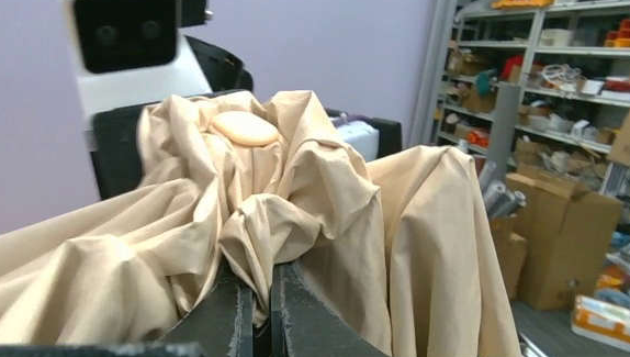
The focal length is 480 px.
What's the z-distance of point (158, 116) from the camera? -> 136 mm
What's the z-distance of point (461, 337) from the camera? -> 129 mm
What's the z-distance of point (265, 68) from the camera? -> 722 mm
